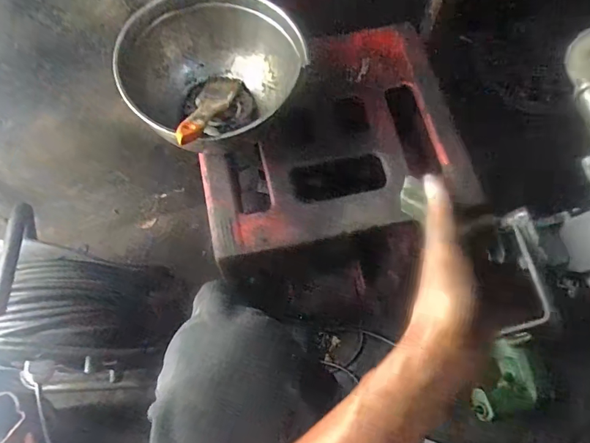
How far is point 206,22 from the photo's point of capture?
1.727 feet

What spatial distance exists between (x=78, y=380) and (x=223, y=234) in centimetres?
46.1

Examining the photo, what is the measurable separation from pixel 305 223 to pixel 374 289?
101 millimetres

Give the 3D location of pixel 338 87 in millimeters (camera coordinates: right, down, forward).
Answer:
(53, -161, 561)

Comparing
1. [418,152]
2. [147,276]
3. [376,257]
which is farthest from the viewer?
[147,276]

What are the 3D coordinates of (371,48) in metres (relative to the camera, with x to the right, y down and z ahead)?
(0.096, -0.216, 0.582)

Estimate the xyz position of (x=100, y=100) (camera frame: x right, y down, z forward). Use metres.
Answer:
(-0.296, -0.185, 0.711)

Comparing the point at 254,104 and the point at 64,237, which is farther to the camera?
the point at 64,237

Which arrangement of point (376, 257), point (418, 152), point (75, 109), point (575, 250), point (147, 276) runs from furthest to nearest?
point (147, 276), point (75, 109), point (418, 152), point (376, 257), point (575, 250)

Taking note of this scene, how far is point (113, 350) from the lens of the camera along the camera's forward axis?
741 millimetres

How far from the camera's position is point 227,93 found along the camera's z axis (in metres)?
0.51

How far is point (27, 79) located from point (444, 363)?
1.954 ft

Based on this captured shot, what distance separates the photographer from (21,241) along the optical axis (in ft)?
1.81

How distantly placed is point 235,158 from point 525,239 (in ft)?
1.05

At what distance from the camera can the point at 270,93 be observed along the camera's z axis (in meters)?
0.55

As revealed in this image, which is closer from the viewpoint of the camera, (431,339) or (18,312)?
(431,339)

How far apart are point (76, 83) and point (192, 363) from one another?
49.5 cm

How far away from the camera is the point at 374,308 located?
1.612 feet

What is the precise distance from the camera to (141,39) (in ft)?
1.67

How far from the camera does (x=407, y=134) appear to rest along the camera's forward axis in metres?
0.55

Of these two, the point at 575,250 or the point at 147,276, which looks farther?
the point at 147,276

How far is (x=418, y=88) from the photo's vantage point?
56.9 centimetres

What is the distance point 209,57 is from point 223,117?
7.4cm
